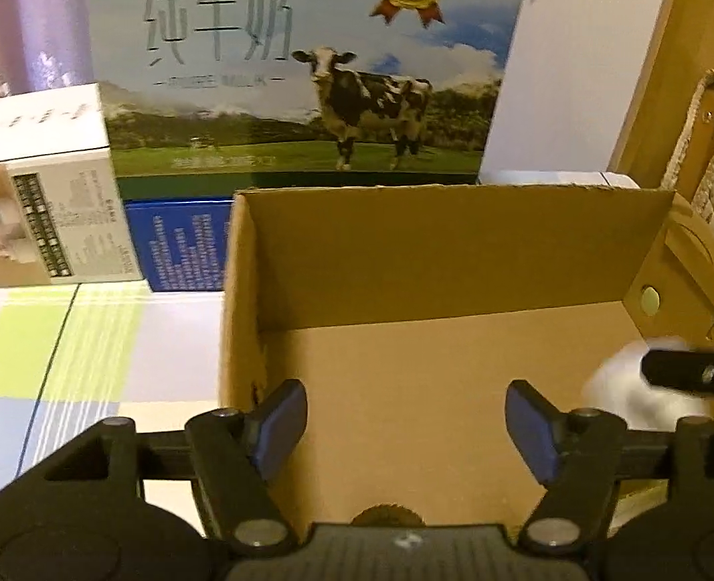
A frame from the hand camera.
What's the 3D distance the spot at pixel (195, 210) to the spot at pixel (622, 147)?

0.533 metres

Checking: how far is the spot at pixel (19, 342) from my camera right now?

0.350 metres

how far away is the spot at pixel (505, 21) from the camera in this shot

0.271 metres

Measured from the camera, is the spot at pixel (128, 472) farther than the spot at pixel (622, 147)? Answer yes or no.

No

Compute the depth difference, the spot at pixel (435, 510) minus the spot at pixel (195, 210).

-0.060 metres

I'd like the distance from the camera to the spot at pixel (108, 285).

0.404 metres

